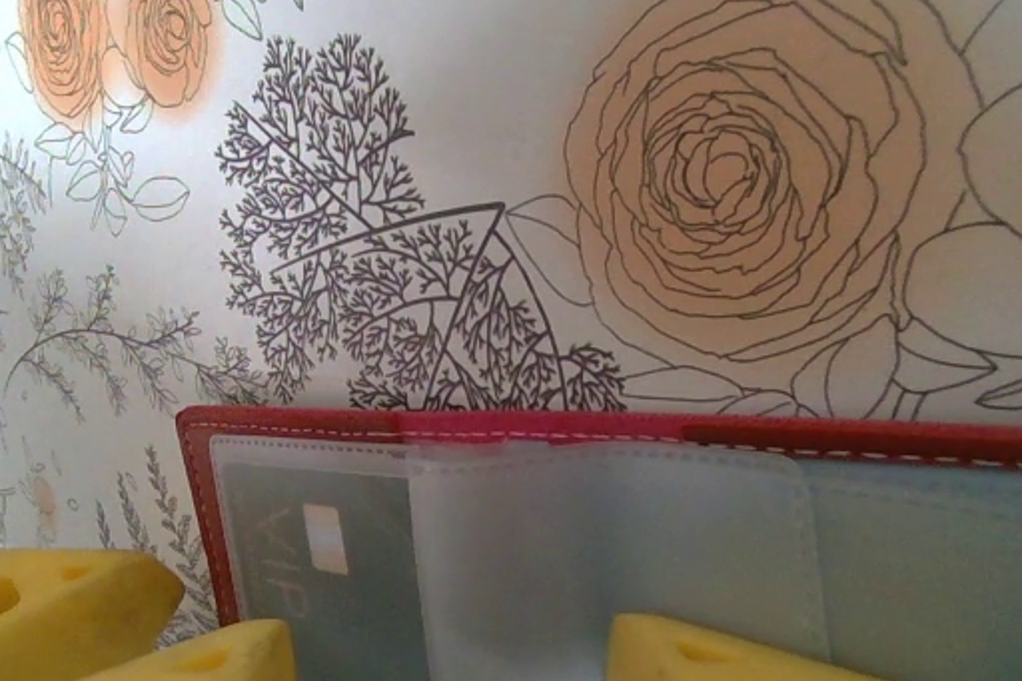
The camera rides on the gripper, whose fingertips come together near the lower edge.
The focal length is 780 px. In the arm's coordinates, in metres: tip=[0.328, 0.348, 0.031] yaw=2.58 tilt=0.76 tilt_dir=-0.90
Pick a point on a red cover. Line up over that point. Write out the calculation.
Red cover: pixel (915, 444)
Going straight down, the gripper lands at: (519, 609)
Gap right in the picture ≈ 0.042 m
Gap up in the picture ≈ 0.030 m
Picture right, in the arm's axes = (cos(yaw), sin(yaw)) = (cos(2.58), sin(2.58)) = (-0.846, 0.533)
Picture up, in the arm's axes = (-sin(yaw), cos(yaw)) = (-0.533, -0.846)
Move = gap right × picture right + gap up × picture up = 0.042 × (-0.846, 0.533) + 0.030 × (-0.533, -0.846) = (-0.052, -0.003) m
Target = tip + move = (0.328, 0.348) + (-0.052, -0.003) = (0.276, 0.345) m
Length of the move = √((-0.052)² + (-0.003)²) = 0.052 m
Lined up already (within 0.02 m)? 0.052 ≥ 0.02, so no
